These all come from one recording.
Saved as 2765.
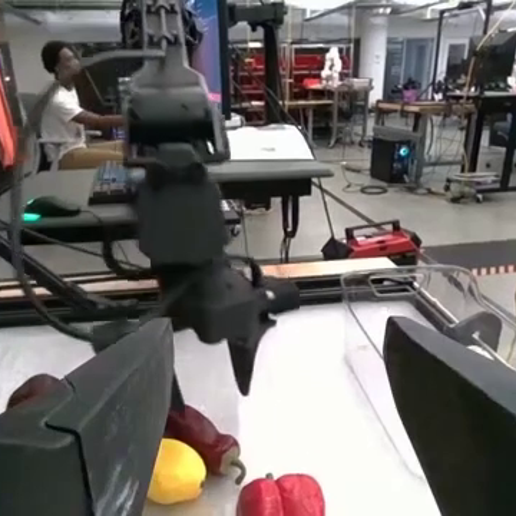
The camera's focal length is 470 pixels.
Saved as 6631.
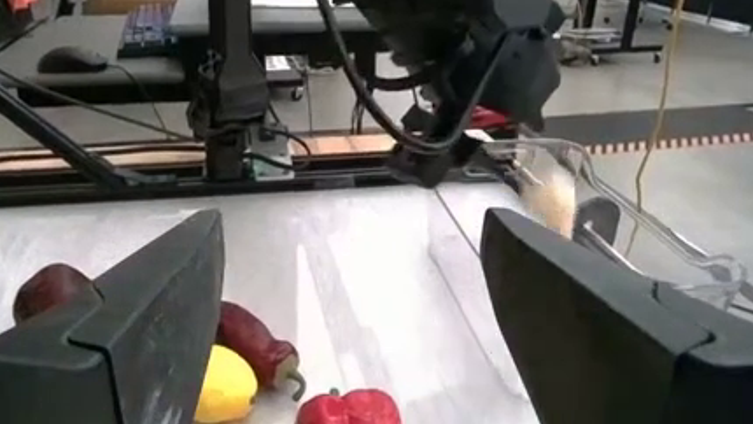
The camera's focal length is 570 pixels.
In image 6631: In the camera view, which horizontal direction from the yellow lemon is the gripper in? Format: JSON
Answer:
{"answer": "right"}
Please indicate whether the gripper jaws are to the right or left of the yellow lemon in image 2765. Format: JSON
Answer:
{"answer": "right"}
